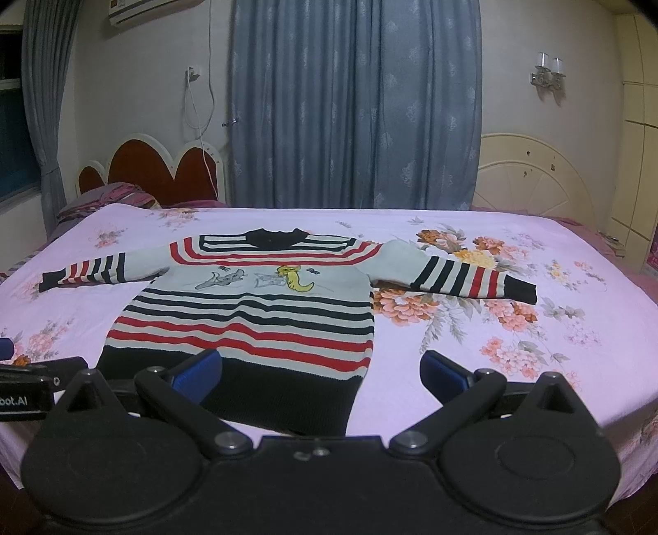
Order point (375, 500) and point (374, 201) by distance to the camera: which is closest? Point (375, 500).
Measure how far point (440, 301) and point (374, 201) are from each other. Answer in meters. 1.427 meters.
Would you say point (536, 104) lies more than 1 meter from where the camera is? Yes.
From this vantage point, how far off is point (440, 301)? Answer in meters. 0.510 meters.
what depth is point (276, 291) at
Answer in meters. 0.536 meters.
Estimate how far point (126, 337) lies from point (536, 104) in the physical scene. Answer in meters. 2.499 meters.
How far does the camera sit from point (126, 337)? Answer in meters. 0.408 meters.
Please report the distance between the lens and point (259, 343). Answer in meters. 0.414 meters.
